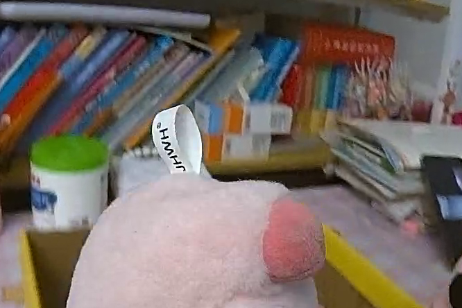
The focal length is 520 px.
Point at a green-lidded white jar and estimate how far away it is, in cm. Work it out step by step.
Location: (68, 185)
Endpoints: (31, 181), (108, 181)
Apparent size = 108 − 31 = 77 px
Real size ≈ 8.8 cm
Distance = focal length × real size / apparent size = 520 × 8.8 / 77 = 59.4 cm
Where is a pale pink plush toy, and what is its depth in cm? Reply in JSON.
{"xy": [193, 303], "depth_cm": 11.2}
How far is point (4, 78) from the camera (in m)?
0.645
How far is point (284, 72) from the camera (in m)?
0.820
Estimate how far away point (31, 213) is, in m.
0.640
